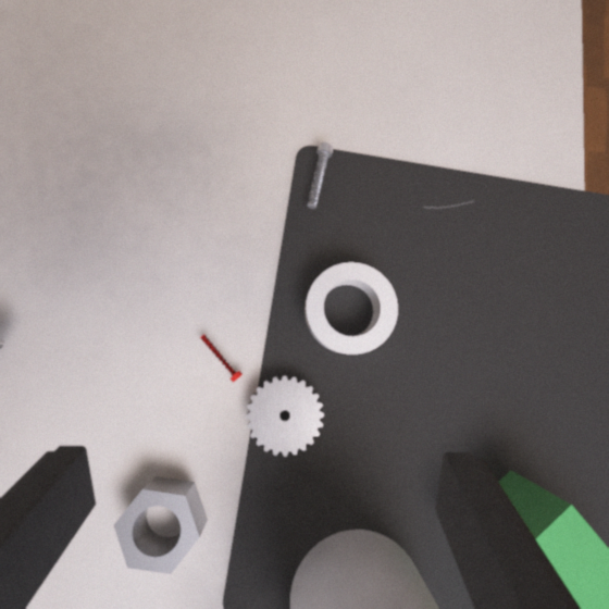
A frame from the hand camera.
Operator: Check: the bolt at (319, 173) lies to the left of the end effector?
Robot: nope
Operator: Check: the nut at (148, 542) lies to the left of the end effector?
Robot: yep
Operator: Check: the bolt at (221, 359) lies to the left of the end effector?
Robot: yep
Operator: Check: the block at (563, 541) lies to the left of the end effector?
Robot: nope
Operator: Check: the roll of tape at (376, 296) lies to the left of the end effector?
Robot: nope
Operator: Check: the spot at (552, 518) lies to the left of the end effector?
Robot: nope
